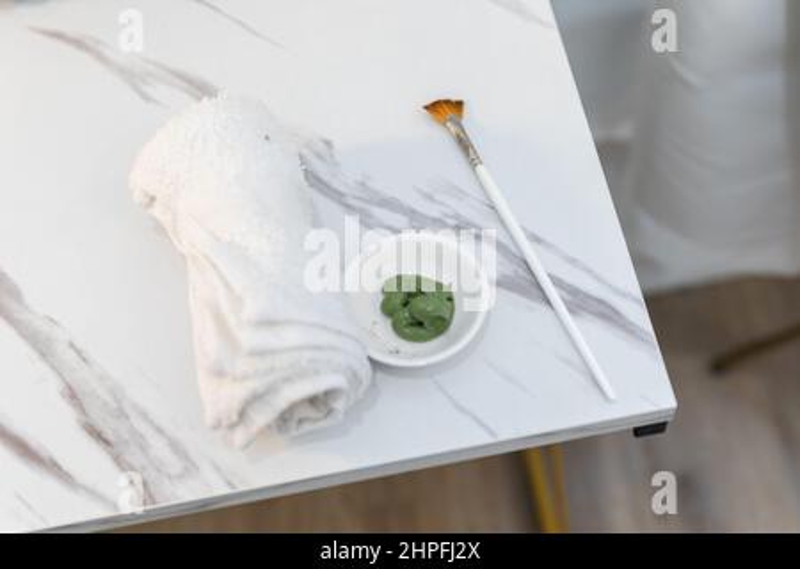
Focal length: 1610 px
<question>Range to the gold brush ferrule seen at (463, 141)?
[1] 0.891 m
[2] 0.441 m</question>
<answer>[1]</answer>
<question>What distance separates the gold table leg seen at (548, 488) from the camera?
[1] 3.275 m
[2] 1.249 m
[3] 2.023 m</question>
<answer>[2]</answer>
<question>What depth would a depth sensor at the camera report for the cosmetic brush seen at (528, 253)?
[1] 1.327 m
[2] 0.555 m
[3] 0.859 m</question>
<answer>[3]</answer>
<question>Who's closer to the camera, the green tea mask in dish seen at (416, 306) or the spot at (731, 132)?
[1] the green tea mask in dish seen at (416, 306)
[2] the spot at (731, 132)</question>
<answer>[1]</answer>
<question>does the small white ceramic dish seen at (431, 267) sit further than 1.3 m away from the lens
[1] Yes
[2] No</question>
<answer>[2]</answer>
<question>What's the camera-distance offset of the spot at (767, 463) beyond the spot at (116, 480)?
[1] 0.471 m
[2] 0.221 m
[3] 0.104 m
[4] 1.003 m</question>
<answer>[1]</answer>
